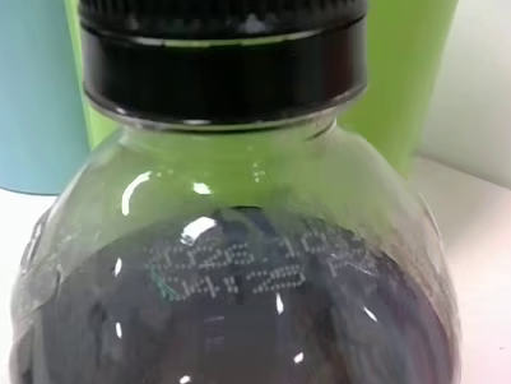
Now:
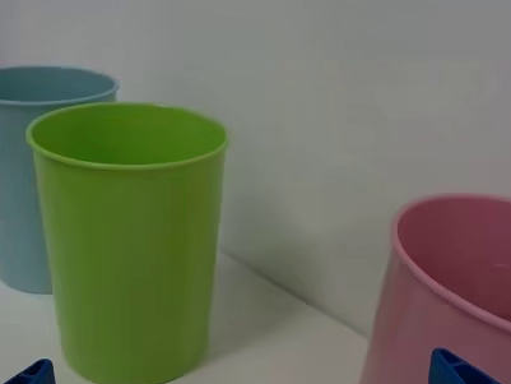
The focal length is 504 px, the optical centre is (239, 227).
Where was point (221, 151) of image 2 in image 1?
out of view
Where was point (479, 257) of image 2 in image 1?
out of view
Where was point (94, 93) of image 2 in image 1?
out of view
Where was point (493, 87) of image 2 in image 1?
out of view
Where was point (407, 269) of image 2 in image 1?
out of view
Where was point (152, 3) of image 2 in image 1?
out of view
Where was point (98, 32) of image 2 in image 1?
out of view
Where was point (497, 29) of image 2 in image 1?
out of view
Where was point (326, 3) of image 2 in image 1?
out of view
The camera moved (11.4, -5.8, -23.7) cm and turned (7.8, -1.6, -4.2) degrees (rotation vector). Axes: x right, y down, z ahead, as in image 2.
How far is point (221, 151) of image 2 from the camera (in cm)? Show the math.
In image 1: out of view, so can't triangulate
Depth by eye ≈ 39.1 cm
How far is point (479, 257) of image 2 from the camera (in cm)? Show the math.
In image 1: out of view, so can't triangulate
Depth by eye ≈ 36.3 cm
